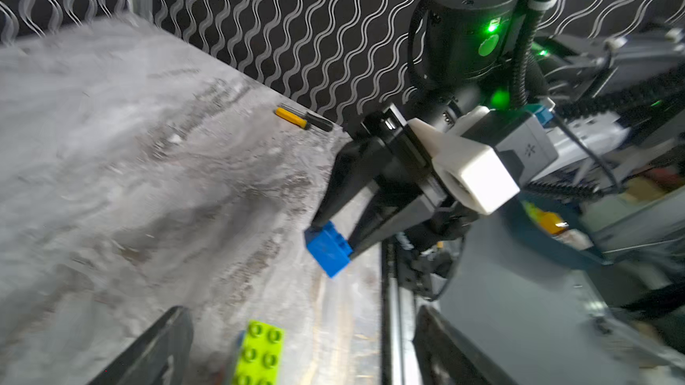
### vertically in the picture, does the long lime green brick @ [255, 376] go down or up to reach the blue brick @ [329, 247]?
up

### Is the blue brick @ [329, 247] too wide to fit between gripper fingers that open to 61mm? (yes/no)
no

